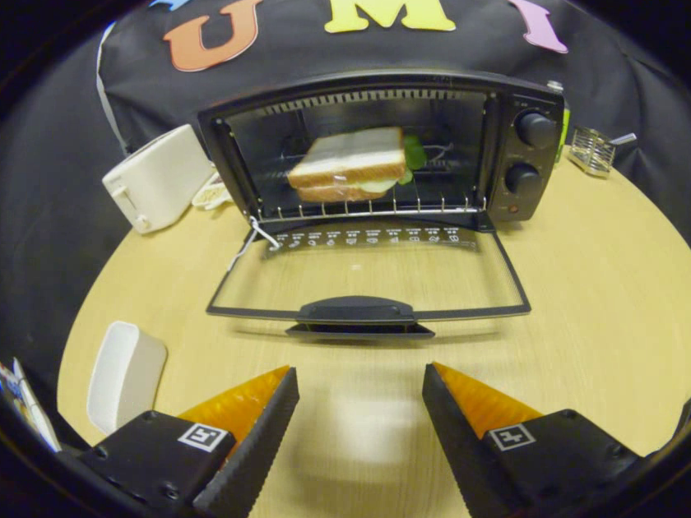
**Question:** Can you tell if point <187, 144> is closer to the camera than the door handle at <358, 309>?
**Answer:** No

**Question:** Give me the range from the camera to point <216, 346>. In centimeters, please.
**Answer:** 21.5 centimeters

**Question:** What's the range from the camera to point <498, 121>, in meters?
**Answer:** 0.176 meters

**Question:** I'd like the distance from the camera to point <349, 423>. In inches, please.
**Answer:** 6.0 inches

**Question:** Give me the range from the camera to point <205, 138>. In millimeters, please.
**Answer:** 199 millimeters

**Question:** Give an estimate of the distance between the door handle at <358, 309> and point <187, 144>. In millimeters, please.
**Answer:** 476 millimeters

